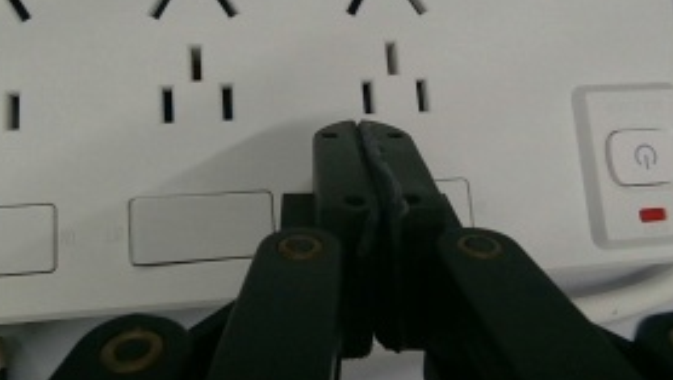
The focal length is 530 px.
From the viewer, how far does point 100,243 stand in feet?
0.343

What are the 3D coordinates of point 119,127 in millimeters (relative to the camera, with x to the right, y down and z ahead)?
(-45, -13, 107)

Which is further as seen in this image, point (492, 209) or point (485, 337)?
point (492, 209)

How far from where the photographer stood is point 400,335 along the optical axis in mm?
81

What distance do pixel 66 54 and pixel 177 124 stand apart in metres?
0.028

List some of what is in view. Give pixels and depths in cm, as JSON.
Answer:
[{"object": "white power strip", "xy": [231, 42], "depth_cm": 11.2}]

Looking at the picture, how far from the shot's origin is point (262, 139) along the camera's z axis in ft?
0.365

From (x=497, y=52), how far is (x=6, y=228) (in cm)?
11.2

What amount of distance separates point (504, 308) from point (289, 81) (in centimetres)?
6.9

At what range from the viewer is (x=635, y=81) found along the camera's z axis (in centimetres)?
12.5

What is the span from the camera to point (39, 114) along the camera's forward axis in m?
0.105

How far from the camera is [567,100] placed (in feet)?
0.401

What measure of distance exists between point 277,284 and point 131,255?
0.166 ft

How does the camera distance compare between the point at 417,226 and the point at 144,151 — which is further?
the point at 144,151

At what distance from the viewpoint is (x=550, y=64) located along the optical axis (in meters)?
0.122

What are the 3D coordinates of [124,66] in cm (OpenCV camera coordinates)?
(-4.5, -2.6, 10.9)

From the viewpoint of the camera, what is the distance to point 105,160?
106 mm
